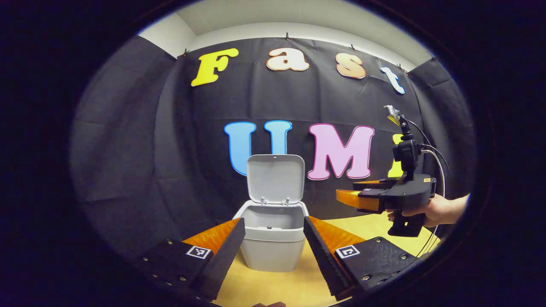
How far into the scene is the point at [366, 223], counting from the camera?

60.6 centimeters.

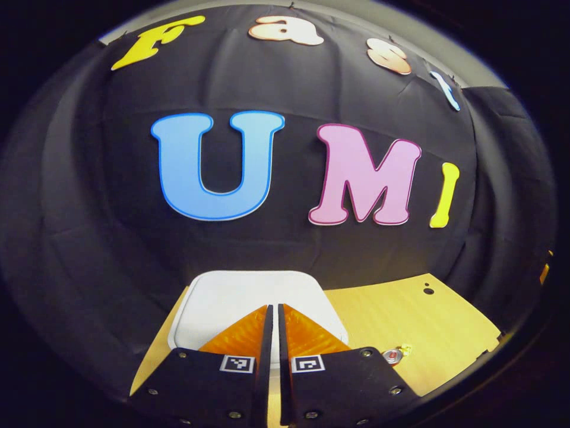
How far into the scene is the point at [307, 217], counting from the camera?

52.5 centimeters.

